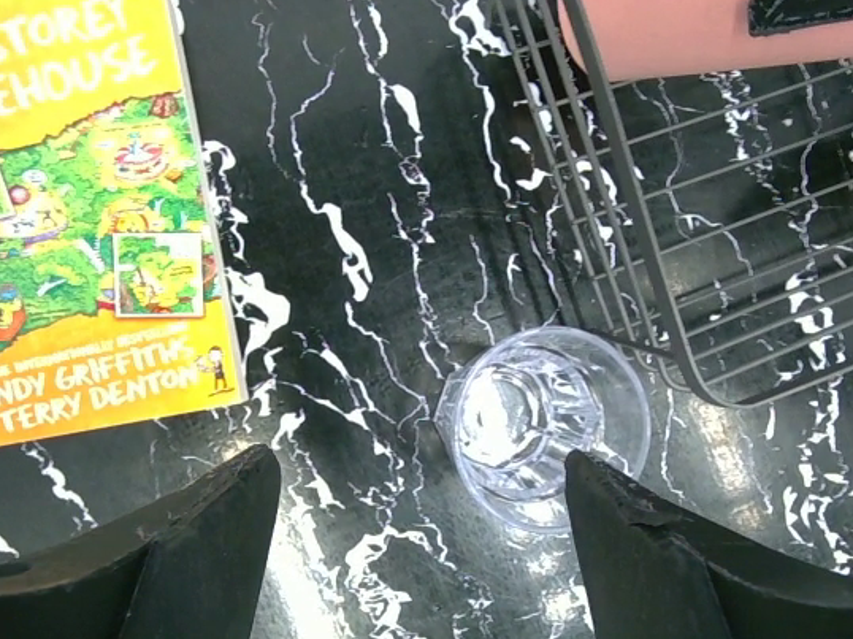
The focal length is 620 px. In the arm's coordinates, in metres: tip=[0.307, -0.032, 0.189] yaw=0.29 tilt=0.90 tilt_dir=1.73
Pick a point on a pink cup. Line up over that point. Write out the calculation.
Pink cup: pixel (665, 37)
Spot straight below the gripper: (374, 427)
Offset right in the picture ≈ 0.111 m
Offset up in the picture ≈ 0.167 m
Picture right, in the arm's axes = (cos(yaw), sin(yaw)) = (cos(0.29), sin(0.29)) = (0.958, 0.286)
Picture up, in the arm's axes = (-sin(yaw), cos(yaw)) = (-0.286, 0.958)
Move = offset right × picture right + offset up × picture up = 0.111 × (0.958, 0.286) + 0.167 × (-0.286, 0.958) = (0.059, 0.192) m
Goal = tip + move = (0.307, -0.032) + (0.059, 0.192) = (0.366, 0.160) m
Length of the move = √(0.059² + 0.192²) = 0.201 m
Lined up before moving (within 0.02 m)? 0.201 ≥ 0.02, so no
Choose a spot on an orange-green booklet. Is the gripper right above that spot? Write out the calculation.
Orange-green booklet: pixel (76, 300)
Spot straight below the gripper: (374, 427)
Offset right in the picture ≈ -0.138 m
Offset up in the picture ≈ 0.059 m
Picture right, in the arm's axes = (cos(yaw), sin(yaw)) = (cos(0.29), sin(0.29)) = (0.958, 0.286)
Picture up, in the arm's axes = (-sin(yaw), cos(yaw)) = (-0.286, 0.958)
Move = offset right × picture right + offset up × picture up = -0.138 × (0.958, 0.286) + 0.059 × (-0.286, 0.958) = (-0.149, 0.017) m
Goal = tip + move = (0.307, -0.032) + (-0.149, 0.017) = (0.158, -0.015) m
Length of the move = √((-0.149)² + 0.017²) = 0.150 m
Lined up (within 0.02 m)? 0.150 ≥ 0.02, so no
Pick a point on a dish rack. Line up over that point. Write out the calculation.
Dish rack: pixel (760, 271)
Spot straight below the gripper: (374, 427)
Offset right in the picture ≈ 0.225 m
Offset up in the picture ≈ 0.093 m
Picture right, in the arm's axes = (cos(yaw), sin(yaw)) = (cos(0.29), sin(0.29)) = (0.958, 0.286)
Picture up, in the arm's axes = (-sin(yaw), cos(yaw)) = (-0.286, 0.958)
Move = offset right × picture right + offset up × picture up = 0.225 × (0.958, 0.286) + 0.093 × (-0.286, 0.958) = (0.189, 0.153) m
Goal = tip + move = (0.307, -0.032) + (0.189, 0.153) = (0.496, 0.121) m
Length of the move = √(0.189² + 0.153²) = 0.243 m
Lined up before moving (within 0.02 m)? 0.243 ≥ 0.02, so no
